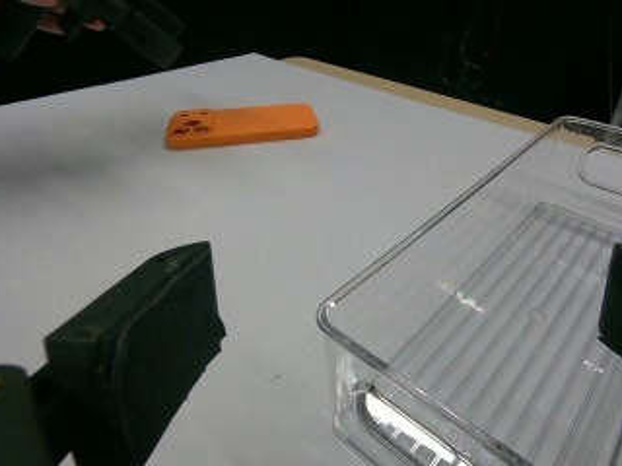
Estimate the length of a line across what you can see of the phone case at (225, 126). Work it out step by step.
True size ≈ 15.3 cm
Edges: (165, 130), (318, 121)
Size in the image = √((318 - 165)² + (130 - 121)²) = 153 px
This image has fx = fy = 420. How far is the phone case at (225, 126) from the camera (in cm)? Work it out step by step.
Depth = focal length × true size / size in the image = 420 × 15.3 / 153 = 42.0 cm
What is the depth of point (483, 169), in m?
0.391
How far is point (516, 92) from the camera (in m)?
1.876
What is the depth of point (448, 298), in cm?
25.2
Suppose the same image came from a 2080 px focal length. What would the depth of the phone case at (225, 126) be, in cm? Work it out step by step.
Depth = focal length × true size / size in the image = 2080 × 15.3 / 153 = 208.0 cm
